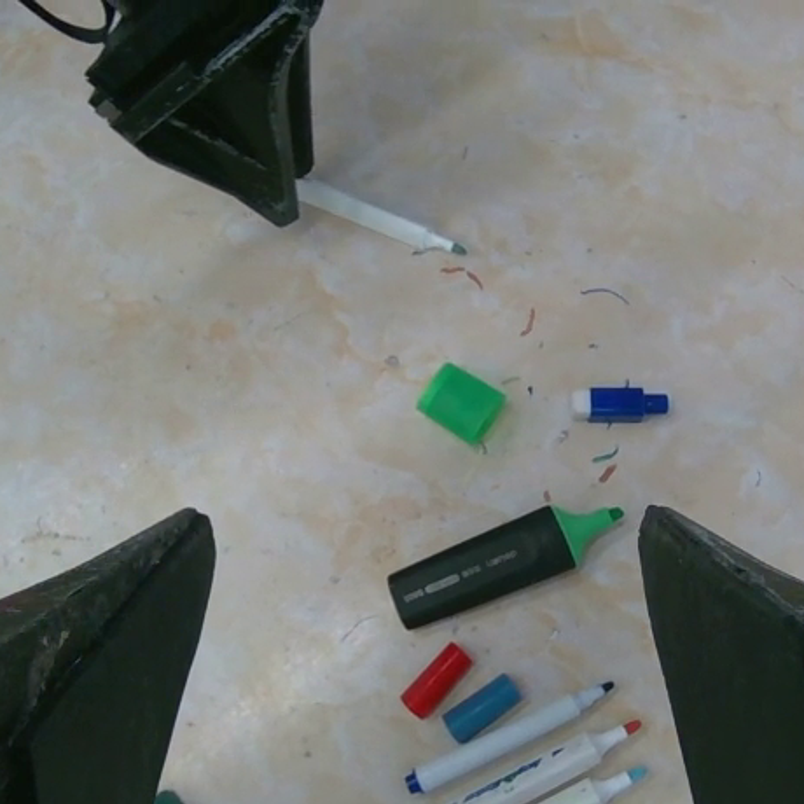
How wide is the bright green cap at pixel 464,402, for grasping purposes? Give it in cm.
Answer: It measures about 3.3cm.
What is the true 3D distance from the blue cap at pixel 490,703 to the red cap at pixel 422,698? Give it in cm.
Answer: About 2.6cm.
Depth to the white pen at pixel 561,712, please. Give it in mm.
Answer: The camera is 289mm from the white pen at pixel 561,712.
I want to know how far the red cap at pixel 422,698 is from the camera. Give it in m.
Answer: About 0.293m.
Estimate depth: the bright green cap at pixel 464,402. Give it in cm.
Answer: It's roughly 32.6cm from the lens.
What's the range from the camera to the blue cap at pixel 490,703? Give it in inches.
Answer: 11.4in from the camera.
